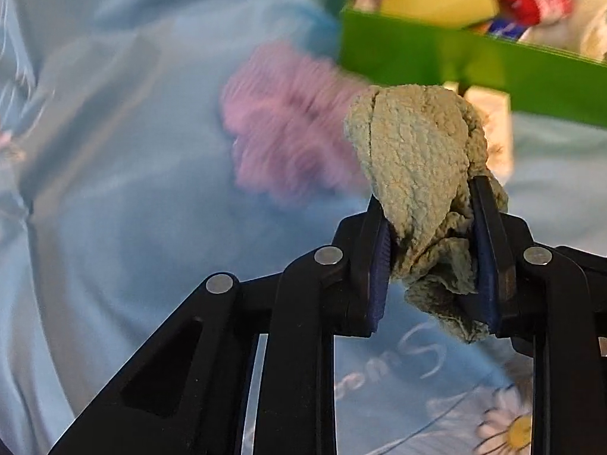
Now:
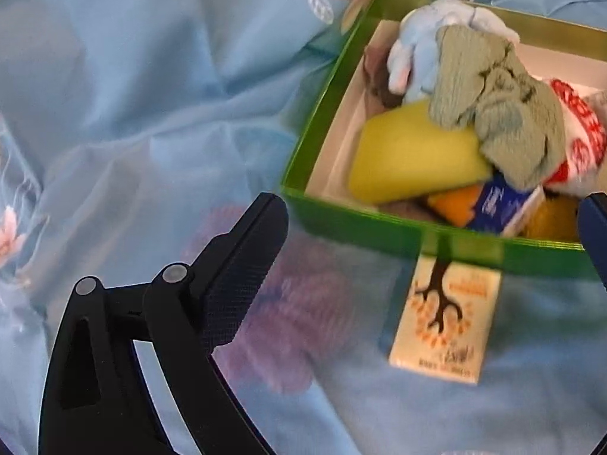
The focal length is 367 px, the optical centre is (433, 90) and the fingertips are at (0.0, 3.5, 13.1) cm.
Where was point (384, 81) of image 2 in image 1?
out of view
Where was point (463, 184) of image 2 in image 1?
[475, 20]
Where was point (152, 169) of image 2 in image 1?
[176, 43]
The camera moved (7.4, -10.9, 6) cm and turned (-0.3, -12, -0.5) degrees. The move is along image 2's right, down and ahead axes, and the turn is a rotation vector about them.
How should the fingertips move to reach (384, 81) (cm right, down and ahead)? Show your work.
In image 1: out of view, so can't triangulate
Estimated depth ~ 29.9 cm
Right of the camera = (x - centre x) * depth / focal length = (384 - 433) * 29.9 / 367 = -4.0 cm
Down from the camera = (y - centre y) * depth / focal length = (81 - 90) * 29.9 / 367 = -0.7 cm
Offset = (right, down, depth) - fingertips = (-4.0, -0.7, 29.9) - (0.0, 3.5, 13.1) = (-4.0, -4.2, 16.8) cm
Between the fingers? no
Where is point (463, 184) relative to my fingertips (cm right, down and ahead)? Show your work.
In image 1: (475, 20)
Lens distortion: small
Corrected for the turn = (475, 20) rotated by (0.3, 12, 0.5) degrees = (557, 15)
Shift in y = 15 - 184 = -169 px
Pixels from centre = 15 - 90 = -75 px
Depth = (focal length * move down - pixels from centre * move ahead) / shift = (367 * (-10.9) - (-75) * 6) / (-169) = (-4000.3 - (-450)) / (-169) = -3550.3 / (-169) = 21.0 cm
Right of the camera = (x - centre x) * depth / focal length = (463 - 433) * 21.0 / 367 = 1.7 cm
Down from the camera = (y - centre y) * depth / focal length = (184 - 90) * 21.0 / 367 = 5.4 cm
Offset = (right, down, depth) - fingertips = (1.7, 5.4, 21.0) - (0.0, 3.5, 13.1) = (1.7, 1.9, 7.9) cm
Between the fingers? no
